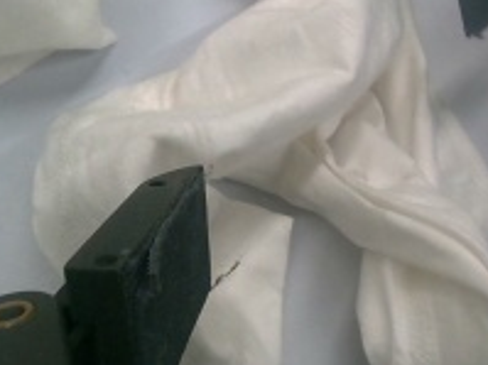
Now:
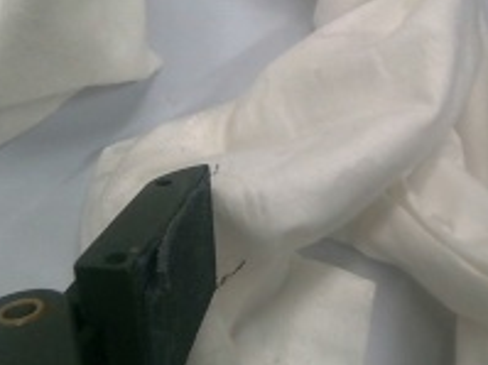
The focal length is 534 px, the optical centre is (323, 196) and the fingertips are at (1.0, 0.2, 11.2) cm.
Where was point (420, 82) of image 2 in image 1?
[336, 49]
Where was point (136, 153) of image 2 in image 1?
[87, 107]
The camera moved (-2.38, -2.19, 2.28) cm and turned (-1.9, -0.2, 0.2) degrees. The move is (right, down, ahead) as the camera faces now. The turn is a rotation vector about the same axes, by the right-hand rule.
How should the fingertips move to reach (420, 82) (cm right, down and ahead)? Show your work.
Match in image 1: (336, 49)
Lens distortion: small
Without the rotation = (336, 49) rotated by (1.9, 0.2, -0.2) degrees = (337, 30)
Disparity in x = 337 − 420 = -83 px
Pixels from centre = 337 − 323 = 14 px
Depth = (focal length × move right − pixels from centre × move ahead) / disparity = (534 × (-2.38) − 14 × 2.28) / (-83) = (-1270.92 − 31.92) / (-83) = -1302.84 / (-83) = 15.7 cm
Right of the camera = (x − centre x) × depth / focal length = (420 − 323) × 15.7 / 534 = 2.9 cm
Down from the camera = (y − centre y) × depth / focal length = (82 − 196) × 15.7 / 534 = -3.4 cm
Offset = (right, down, depth) − fingertips = (2.9, -3.4, 15.7) − (1.0, 0.2, 11.2) = (1.9, -3.6, 4.5) cm
Between the fingers? no
